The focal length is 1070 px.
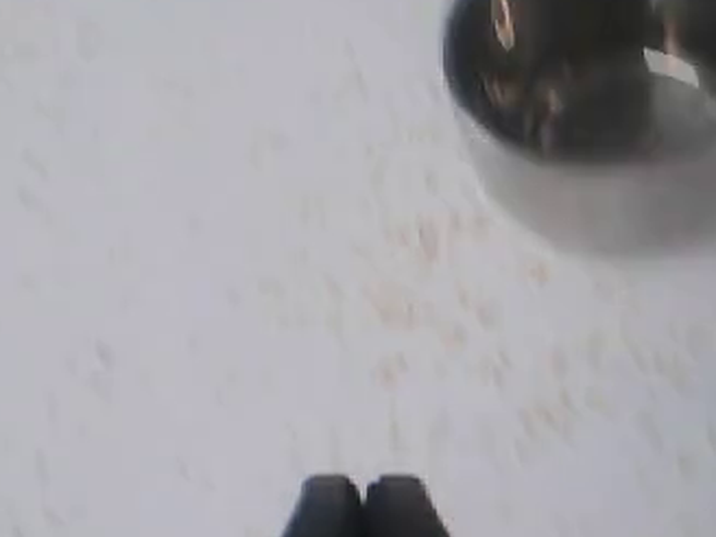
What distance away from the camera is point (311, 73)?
1.045 ft

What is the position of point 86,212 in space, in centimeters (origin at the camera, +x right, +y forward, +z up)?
(-8.4, 32.9, 1.7)

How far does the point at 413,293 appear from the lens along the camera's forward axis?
28.6cm

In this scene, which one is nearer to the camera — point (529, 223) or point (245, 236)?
point (529, 223)

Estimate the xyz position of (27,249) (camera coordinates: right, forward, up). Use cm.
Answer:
(-10.2, 33.2, 0.6)

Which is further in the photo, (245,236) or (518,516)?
(245,236)

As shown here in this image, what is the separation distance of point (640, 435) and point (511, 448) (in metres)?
0.031

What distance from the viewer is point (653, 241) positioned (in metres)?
0.265

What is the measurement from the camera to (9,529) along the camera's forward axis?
0.304 m

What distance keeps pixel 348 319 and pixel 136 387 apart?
0.065m

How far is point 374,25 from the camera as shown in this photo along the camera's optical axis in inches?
12.48

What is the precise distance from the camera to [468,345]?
0.907 feet

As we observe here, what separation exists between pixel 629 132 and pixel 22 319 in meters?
0.185

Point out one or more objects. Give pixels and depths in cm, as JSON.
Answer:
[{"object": "small steel cup", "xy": [625, 53], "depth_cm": 28.0}]

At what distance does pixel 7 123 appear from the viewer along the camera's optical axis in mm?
352

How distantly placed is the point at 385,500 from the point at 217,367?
19.5 cm

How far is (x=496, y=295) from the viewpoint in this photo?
0.914ft

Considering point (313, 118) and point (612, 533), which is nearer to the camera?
point (612, 533)
